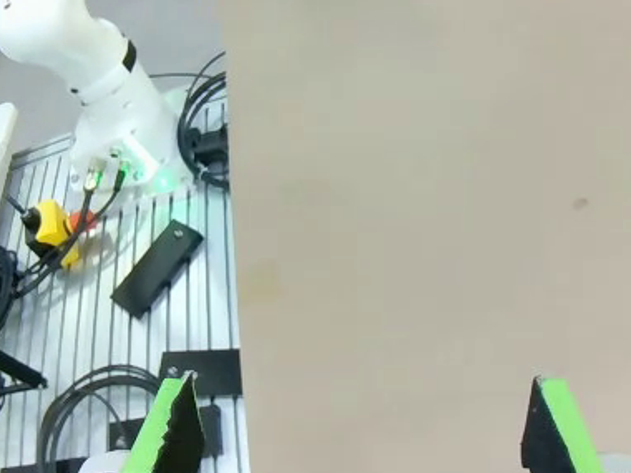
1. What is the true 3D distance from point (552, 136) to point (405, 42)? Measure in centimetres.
About 24.3 centimetres
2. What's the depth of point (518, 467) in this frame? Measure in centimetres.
About 44.2 centimetres
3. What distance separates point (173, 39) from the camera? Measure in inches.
About 97.0 inches
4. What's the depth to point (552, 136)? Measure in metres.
About 0.603 metres
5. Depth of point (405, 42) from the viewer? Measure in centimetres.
About 74.4 centimetres
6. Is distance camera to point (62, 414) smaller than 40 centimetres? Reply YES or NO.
NO
